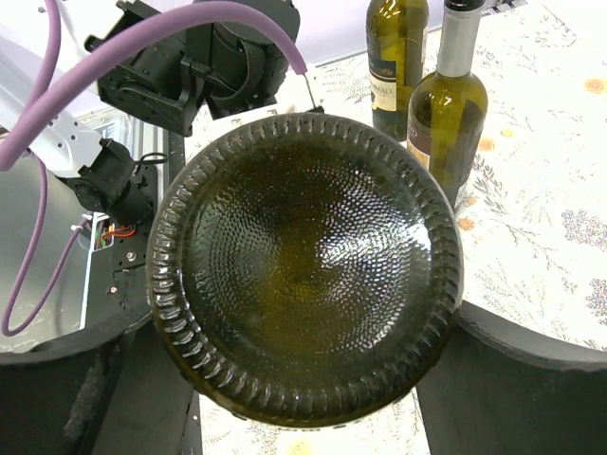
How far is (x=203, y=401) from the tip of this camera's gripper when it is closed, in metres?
0.37

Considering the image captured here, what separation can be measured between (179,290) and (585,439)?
0.08 metres

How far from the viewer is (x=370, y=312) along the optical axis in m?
0.09

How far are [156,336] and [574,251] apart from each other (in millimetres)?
508

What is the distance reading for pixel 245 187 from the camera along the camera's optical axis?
0.305ft

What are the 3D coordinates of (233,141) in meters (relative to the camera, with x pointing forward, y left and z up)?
(0.091, 0.018, 0.022)

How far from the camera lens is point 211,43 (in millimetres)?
243

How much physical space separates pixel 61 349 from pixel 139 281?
513mm

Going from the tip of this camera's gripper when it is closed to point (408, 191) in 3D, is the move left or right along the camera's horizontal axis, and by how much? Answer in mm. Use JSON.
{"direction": "right", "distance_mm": 27}

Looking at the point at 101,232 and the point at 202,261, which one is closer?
the point at 202,261

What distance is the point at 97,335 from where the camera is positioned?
0.273 ft

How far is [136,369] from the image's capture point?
8.2 cm

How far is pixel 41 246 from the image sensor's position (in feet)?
2.02

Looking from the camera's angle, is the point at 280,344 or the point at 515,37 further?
the point at 515,37

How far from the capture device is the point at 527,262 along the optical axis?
0.45m

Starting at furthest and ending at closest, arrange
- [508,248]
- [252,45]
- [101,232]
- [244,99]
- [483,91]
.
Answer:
[101,232], [508,248], [483,91], [244,99], [252,45]

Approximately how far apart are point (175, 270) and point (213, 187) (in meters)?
0.02

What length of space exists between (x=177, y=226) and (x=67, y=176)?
480 millimetres

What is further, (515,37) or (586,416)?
(515,37)

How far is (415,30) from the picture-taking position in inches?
17.16

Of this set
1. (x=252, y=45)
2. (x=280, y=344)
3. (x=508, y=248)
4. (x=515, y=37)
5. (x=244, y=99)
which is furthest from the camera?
(x=515, y=37)

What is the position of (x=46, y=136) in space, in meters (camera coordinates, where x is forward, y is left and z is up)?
(0.426, 0.302, 0.111)

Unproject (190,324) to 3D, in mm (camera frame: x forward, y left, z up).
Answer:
(84, 27, -21)

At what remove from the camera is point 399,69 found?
47.2 cm

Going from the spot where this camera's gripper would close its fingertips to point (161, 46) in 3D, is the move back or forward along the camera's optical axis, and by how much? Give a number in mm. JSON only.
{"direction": "forward", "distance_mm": 124}

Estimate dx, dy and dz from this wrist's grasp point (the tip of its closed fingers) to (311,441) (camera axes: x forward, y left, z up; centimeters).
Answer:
(25.3, -0.6, -20.9)

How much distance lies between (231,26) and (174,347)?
0.674ft
